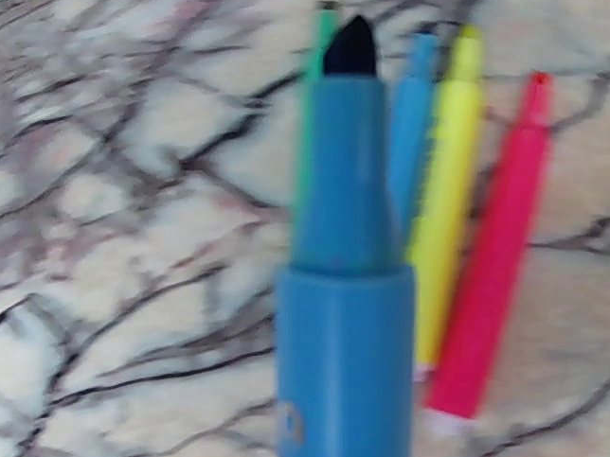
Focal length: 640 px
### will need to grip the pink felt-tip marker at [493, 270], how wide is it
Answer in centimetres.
Just about 1.6 centimetres.

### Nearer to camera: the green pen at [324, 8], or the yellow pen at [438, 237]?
That's the yellow pen.

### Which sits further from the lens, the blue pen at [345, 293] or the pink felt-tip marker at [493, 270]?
The pink felt-tip marker.

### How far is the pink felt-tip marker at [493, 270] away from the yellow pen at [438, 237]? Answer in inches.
They're about 0.8 inches apart.

